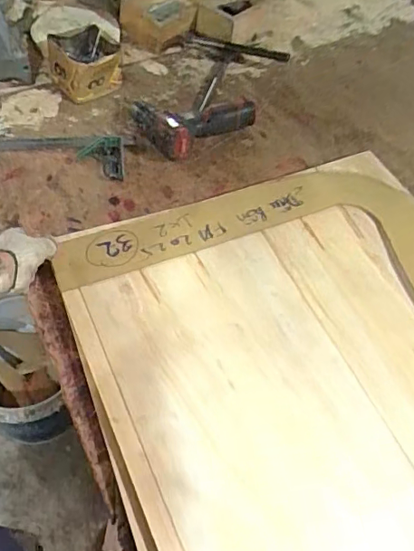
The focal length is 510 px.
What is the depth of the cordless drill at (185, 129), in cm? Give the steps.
Edges: (132, 120), (256, 119)
True size: about 20.7 cm
Apparent size = sqrt((256 - 132)^2 + (120 - 119)^2) = 124 px
Depth = focal length * true size / apparent size = 510 * 20.7 / 124 = 85.1 cm
